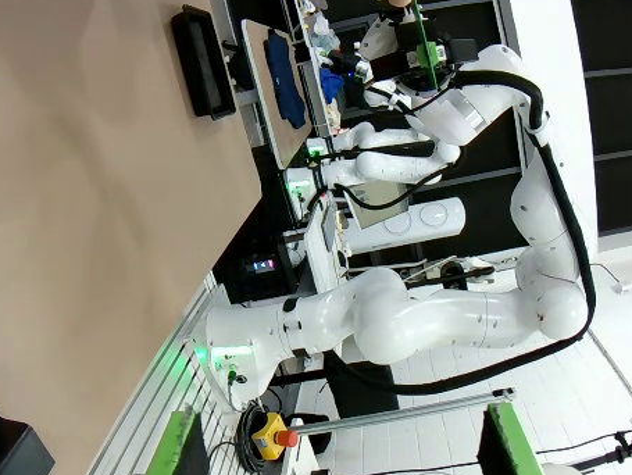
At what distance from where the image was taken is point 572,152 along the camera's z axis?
440.3 cm

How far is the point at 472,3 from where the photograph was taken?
13.942 feet

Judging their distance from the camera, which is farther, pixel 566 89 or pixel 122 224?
pixel 566 89

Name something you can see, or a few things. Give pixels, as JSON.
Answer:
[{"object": "PCB", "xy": [429, 64]}]

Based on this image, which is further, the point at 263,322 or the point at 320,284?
the point at 320,284

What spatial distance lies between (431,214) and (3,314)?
4.273 meters

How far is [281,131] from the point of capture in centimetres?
202.8

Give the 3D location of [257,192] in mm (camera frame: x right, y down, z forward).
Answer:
(-117, -91, 1001)

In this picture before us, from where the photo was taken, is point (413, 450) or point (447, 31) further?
point (447, 31)

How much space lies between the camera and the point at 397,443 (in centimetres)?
323.4

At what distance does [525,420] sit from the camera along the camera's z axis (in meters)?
3.001

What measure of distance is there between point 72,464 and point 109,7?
47.8 centimetres

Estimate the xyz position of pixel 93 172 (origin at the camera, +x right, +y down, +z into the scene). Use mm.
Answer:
(-210, -63, 442)

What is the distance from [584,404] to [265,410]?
2.759 m

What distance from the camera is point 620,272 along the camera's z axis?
14.113 feet

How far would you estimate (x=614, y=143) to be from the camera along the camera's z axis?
4.496m

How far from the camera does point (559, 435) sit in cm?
275.5

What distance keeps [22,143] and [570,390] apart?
11.720 feet
